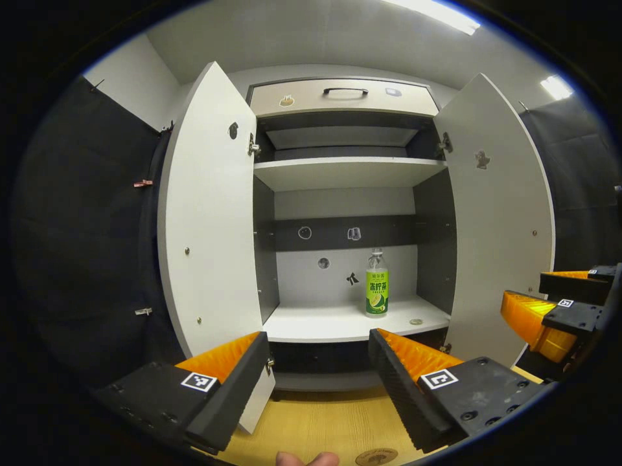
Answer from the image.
Prompt: What is the distance between the camera and the spot at column 420, row 109?
Response: about 16.3 in

Prompt: What's the straight distance from the spot at column 426, row 255 over to the spot at column 297, row 248?
Response: about 17.7 in

Prompt: Now find how far the spot at column 420, row 109 is from the spot at column 194, row 206.
Response: about 23.5 in

Prompt: Where along the depth axis is the spot at column 297, row 248, counting from the camera?
Response: about 28.4 in

Prompt: Determine whether the spot at column 194, row 206 is positioned at a distance of less than 11 in from the camera.
Response: yep

Prompt: Which of these is closer to the viewer: the spot at column 287, row 312 or the spot at column 282, row 226?
Response: the spot at column 287, row 312

Prompt: Can you measure the spot at column 274, row 298 to the spot at column 282, row 226?
Response: about 11.2 in

